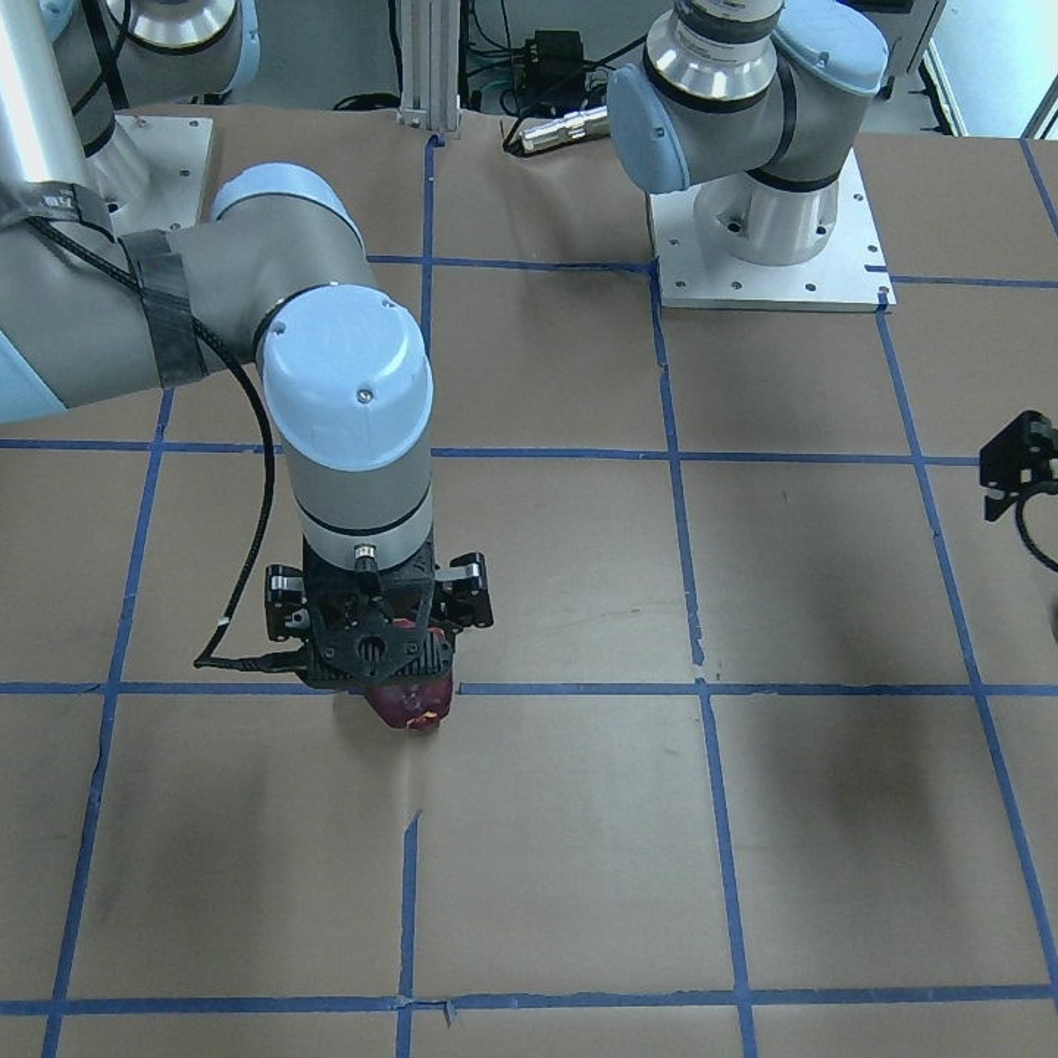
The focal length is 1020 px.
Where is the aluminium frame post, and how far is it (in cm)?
(431, 31), 108.9 cm
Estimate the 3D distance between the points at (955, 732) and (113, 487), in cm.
77.0
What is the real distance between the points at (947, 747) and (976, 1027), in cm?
21.3
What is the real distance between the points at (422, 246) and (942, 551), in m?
0.61
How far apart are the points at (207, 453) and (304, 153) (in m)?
0.41
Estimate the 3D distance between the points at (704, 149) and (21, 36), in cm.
58.8
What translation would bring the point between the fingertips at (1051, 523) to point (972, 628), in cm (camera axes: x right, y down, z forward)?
1.8, 9.0, 16.4
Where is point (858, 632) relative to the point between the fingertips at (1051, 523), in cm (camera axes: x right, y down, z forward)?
-8.3, 9.4, 16.1
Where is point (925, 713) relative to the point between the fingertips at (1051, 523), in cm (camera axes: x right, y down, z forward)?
-4.0, 15.8, 12.3
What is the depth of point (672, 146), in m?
0.90
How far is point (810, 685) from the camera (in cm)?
87.0
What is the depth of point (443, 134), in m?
1.19
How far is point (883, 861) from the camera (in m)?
0.80
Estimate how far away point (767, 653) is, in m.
0.88
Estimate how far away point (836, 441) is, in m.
1.00
